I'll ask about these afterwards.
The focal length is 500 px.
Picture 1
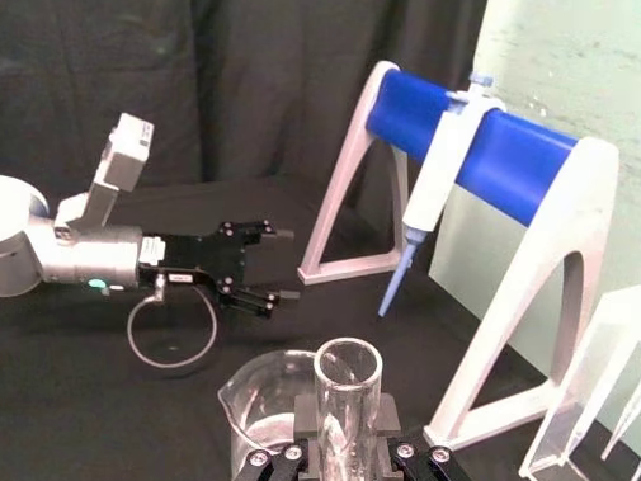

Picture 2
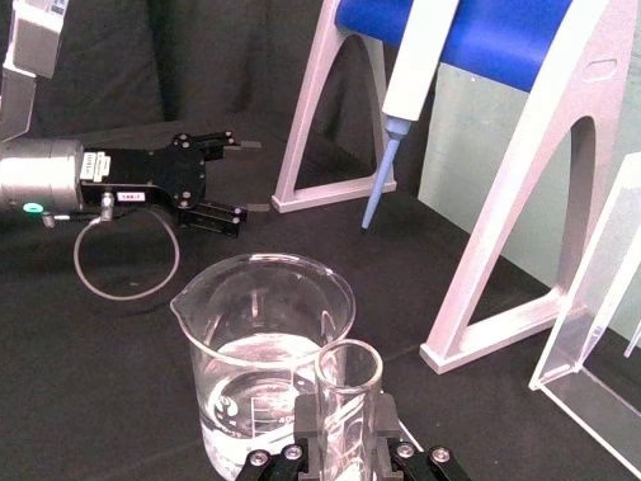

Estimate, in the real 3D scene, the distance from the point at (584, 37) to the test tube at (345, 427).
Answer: Approx. 25.9 centimetres.
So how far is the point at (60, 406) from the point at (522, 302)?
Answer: Approx. 39.5 centimetres.
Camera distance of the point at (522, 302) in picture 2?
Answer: Approx. 46.6 centimetres.
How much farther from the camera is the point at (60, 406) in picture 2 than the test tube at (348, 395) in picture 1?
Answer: 20.9 centimetres.
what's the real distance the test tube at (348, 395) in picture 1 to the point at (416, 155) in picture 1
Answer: Approx. 38.9 centimetres.
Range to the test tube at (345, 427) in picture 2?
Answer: Approx. 13.9 centimetres.
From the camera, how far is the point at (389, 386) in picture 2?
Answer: Approx. 37.8 centimetres.
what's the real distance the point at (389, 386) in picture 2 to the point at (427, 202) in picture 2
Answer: Approx. 70.2 centimetres.
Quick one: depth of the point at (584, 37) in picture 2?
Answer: Approx. 28.2 centimetres.
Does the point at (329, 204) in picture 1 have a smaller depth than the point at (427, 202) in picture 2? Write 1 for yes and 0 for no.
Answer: 1
